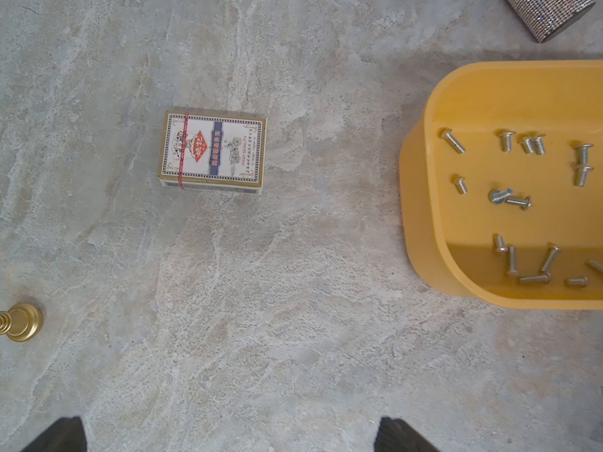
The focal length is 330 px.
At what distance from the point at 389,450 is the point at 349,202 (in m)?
0.23

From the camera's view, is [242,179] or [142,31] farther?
[142,31]

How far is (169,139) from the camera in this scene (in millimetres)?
264

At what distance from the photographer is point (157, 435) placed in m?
0.23

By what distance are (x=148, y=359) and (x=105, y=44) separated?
0.896ft

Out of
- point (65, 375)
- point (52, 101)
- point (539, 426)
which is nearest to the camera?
point (65, 375)

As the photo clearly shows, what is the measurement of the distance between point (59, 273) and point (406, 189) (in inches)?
11.38

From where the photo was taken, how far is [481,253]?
31.0cm

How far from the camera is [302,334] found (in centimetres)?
27.0

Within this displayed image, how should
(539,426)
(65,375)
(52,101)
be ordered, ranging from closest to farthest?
(65,375), (52,101), (539,426)

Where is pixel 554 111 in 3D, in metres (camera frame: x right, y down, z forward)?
(0.202, -0.087, 0.330)

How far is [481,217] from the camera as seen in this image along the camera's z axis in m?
0.32

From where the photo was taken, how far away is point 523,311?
1.013ft

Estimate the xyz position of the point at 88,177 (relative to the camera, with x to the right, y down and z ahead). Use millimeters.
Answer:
(-187, -40, 262)

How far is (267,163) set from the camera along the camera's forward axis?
295 mm

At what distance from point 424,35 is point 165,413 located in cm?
38.7

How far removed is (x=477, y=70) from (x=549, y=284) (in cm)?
17.0

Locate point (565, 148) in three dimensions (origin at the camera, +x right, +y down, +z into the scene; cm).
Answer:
(21.9, -6.2, 34.4)

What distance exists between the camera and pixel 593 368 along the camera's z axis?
309mm

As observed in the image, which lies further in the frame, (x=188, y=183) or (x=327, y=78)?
(x=327, y=78)

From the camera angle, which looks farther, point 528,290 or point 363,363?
point 528,290

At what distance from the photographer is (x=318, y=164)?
30.4cm

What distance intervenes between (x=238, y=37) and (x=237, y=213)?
16.1cm
